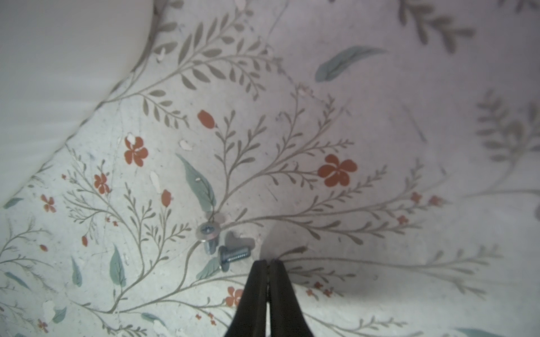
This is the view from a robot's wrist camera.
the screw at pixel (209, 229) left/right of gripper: left
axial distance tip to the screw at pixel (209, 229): 1.4 centimetres
